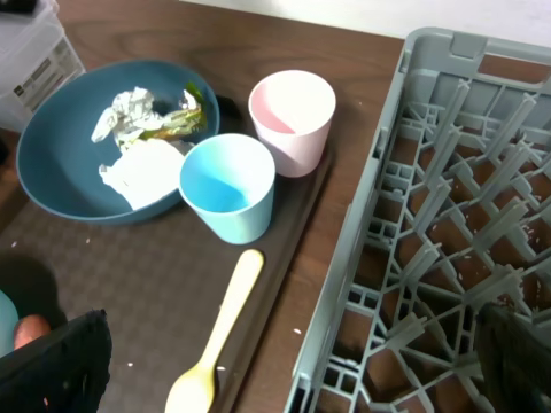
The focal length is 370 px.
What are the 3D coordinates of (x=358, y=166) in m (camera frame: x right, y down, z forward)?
(0.087, -0.041, 0.386)

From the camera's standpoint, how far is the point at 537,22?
400mm

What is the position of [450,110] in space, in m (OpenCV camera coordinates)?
(0.170, -0.093, 0.354)

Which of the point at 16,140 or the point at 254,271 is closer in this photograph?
the point at 254,271

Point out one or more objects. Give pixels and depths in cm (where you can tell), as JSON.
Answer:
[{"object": "rack", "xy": [496, 207]}, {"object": "spoon", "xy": [214, 333], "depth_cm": 31.5}]

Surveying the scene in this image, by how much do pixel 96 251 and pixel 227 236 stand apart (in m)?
0.14

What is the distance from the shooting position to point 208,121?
36.7cm

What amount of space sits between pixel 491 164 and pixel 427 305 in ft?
0.56

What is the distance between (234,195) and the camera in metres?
0.36

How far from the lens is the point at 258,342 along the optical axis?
31.2cm

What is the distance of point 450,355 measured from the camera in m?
0.28

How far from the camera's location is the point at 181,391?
29.2 centimetres

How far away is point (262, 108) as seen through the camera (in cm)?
34.4

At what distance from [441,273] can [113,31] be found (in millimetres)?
525

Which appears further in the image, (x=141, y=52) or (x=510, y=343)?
(x=141, y=52)

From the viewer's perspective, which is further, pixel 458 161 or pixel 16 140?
pixel 16 140

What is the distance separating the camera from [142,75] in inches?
16.69

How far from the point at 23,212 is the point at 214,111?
225 millimetres
